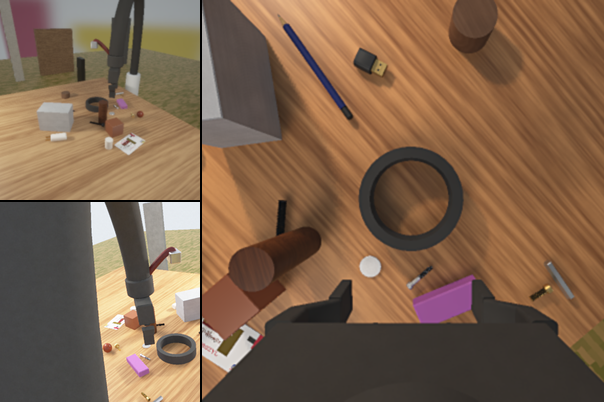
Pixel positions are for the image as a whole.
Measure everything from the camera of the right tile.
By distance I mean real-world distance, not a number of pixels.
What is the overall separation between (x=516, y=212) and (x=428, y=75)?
6.44 inches

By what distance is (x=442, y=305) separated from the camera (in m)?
0.227

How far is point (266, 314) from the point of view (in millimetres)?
252

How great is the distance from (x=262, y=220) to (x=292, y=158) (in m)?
0.071

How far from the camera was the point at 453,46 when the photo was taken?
0.227 m

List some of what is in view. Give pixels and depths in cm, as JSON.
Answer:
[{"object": "block", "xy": [444, 302], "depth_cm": 22.7}, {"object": "bolt", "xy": [419, 278], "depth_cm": 23.6}, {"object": "cylinder", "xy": [272, 257], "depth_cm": 16.4}, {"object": "coin", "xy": [370, 266], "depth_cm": 24.2}]

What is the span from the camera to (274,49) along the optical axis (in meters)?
0.236

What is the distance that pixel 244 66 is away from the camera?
7.75 inches

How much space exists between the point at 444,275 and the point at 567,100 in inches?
8.44

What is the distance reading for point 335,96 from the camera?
0.749 feet

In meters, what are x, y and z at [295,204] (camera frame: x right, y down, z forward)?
(-0.108, 0.004, 0.244)

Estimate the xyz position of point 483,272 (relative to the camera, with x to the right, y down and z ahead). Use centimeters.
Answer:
(8.4, 7.5, 23.9)

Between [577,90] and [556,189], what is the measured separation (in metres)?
0.099

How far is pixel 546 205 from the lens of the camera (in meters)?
0.232

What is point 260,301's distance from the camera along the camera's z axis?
214 millimetres
